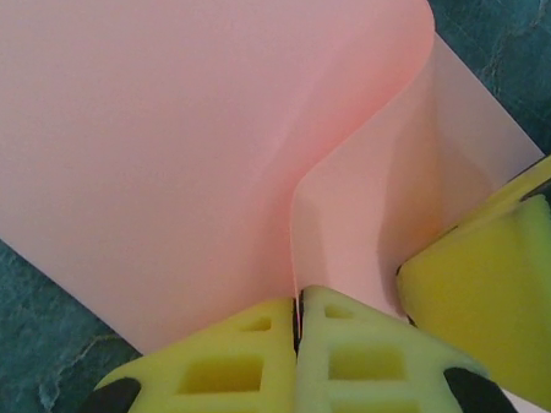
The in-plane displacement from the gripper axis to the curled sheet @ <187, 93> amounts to 2.4 centimeters left and 3.9 centimeters up.
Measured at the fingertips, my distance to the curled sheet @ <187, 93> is 4.9 centimeters.
